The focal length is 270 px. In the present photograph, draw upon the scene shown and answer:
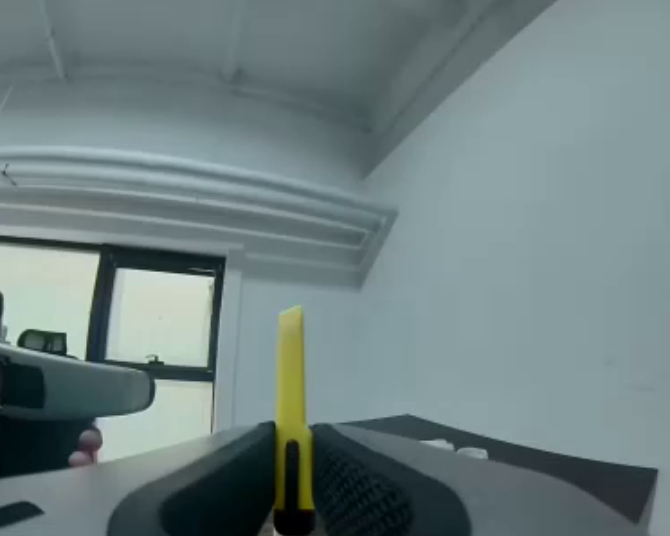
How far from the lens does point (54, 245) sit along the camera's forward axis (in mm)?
1553

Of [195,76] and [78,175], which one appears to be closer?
[78,175]

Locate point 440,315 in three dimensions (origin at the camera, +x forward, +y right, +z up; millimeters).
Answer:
(1487, 591, -259)

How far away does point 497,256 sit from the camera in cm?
122.3

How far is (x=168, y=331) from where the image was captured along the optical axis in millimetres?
1867

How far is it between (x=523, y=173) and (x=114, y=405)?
4.957 ft

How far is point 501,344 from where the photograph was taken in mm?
1129

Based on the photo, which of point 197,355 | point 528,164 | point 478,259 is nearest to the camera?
point 528,164

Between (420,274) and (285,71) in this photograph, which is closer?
(420,274)

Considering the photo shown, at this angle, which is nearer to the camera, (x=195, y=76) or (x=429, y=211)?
(x=429, y=211)

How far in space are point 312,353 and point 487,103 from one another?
197.6 cm

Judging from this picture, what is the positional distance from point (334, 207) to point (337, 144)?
92.7 cm

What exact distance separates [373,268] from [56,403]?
2117 mm

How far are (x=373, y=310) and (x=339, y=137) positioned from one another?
168.3cm

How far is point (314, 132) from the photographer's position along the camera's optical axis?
96.37 inches

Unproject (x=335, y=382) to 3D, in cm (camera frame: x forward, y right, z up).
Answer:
(203.0, 2.3, -89.3)

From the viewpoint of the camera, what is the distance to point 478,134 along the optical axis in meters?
1.376

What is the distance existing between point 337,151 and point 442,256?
1.511m

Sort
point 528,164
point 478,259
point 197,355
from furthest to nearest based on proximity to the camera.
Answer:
point 197,355, point 478,259, point 528,164

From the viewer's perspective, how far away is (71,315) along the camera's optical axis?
1.517 metres

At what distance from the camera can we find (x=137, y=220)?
1.702 meters

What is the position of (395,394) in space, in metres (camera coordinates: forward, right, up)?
(1.686, 0.414, -0.824)

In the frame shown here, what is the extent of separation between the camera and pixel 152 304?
6.104ft
